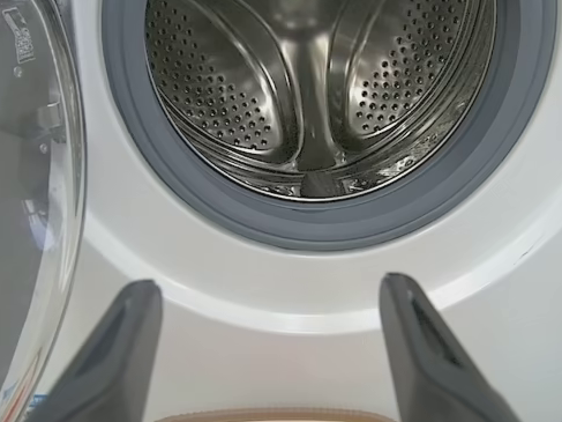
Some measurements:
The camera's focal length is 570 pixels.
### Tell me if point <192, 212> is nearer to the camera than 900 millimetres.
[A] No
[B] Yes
[B] Yes

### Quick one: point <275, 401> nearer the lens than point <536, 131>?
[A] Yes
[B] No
[B] No

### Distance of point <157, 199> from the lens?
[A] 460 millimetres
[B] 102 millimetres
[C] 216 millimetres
[A] 460 millimetres

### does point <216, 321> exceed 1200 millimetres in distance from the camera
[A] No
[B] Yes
[A] No

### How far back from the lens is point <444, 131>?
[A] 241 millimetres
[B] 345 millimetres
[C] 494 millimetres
[C] 494 millimetres

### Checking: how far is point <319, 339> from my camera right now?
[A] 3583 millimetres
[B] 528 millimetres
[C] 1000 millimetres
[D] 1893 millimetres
[B] 528 millimetres

